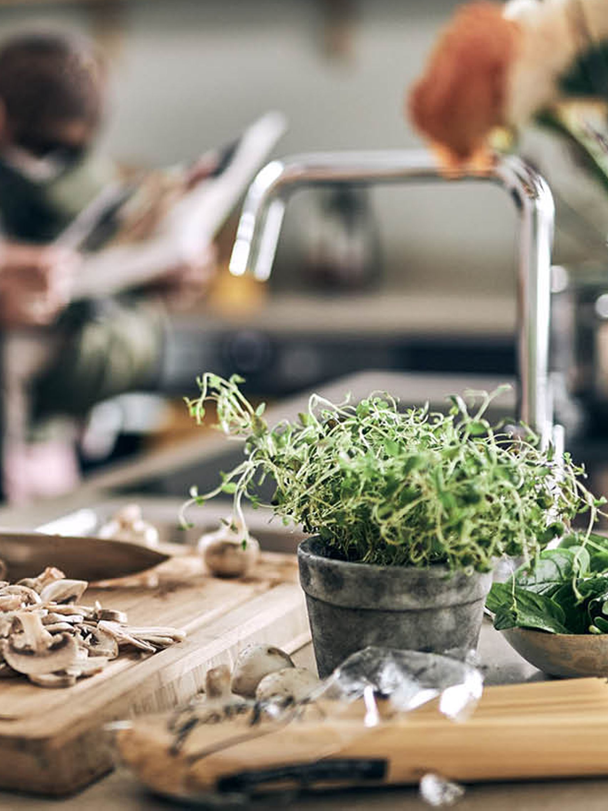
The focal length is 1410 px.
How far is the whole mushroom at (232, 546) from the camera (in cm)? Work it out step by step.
Endpoints: (196, 550), (260, 550)
True size: about 5.1 cm
Apparent size = 260 - 196 = 64 px
Distance from the camera = focal length * true size / apparent size = 1410 * 5.1 / 64 = 112.4 cm
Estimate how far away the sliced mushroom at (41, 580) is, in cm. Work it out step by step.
Endpoints: (16, 583), (65, 576)
True size: about 3.6 cm
Apparent size = sqrt((65 - 16)^2 + (583 - 576)^2) = 49 px
Distance from the camera = focal length * true size / apparent size = 1410 * 3.6 / 49 = 103.6 cm
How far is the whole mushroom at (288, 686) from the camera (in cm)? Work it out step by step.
Endpoints: (257, 684), (321, 684)
True size: about 3.6 cm
Apparent size = 321 - 257 = 64 px
Distance from the camera = focal length * true size / apparent size = 1410 * 3.6 / 64 = 79.3 cm
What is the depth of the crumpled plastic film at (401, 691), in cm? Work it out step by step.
Endpoints: (323, 683), (482, 691)
True size: about 8.6 cm
Apparent size = sqrt((482 - 323)^2 + (691 - 683)^2) = 159 px
Distance from the camera = focal length * true size / apparent size = 1410 * 8.6 / 159 = 76.3 cm
